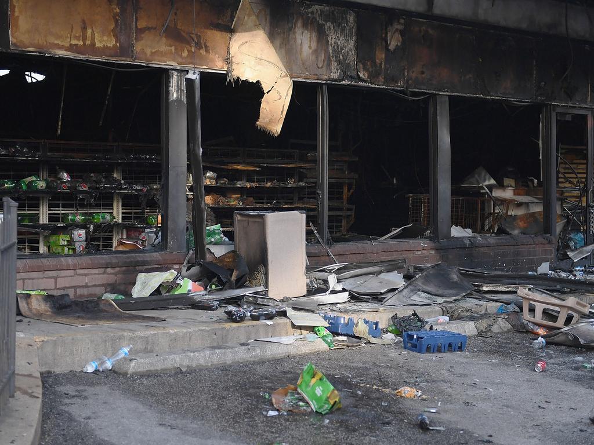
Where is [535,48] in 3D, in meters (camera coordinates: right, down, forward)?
(4.16, -3.04, 11.66)

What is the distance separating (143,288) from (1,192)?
376 cm

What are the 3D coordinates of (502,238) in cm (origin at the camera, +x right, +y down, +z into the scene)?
(356, 28, 1159)

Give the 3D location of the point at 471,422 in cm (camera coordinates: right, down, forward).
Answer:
(126, 145, 482)

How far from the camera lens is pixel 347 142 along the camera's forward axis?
14820 mm

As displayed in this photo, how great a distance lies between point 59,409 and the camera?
471 centimetres

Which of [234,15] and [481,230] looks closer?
[234,15]

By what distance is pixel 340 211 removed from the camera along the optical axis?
14180 mm

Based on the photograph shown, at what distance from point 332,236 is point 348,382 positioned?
713 cm

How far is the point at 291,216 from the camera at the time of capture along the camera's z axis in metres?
8.05

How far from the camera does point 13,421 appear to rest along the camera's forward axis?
387 cm

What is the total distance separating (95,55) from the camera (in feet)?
25.5

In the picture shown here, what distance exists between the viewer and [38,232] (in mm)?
10805

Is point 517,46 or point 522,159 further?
point 522,159

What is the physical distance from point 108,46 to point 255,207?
566 cm

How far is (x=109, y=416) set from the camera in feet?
15.2

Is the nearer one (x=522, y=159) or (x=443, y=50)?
(x=443, y=50)

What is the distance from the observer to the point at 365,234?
16047 mm

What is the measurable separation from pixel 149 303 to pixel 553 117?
8297 mm

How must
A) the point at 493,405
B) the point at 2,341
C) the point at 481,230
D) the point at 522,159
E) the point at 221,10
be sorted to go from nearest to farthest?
the point at 2,341, the point at 493,405, the point at 221,10, the point at 481,230, the point at 522,159

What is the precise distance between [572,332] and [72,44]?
6497mm

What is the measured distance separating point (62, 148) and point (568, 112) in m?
8.97

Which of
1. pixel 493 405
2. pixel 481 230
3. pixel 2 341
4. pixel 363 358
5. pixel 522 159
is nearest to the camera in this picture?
pixel 2 341
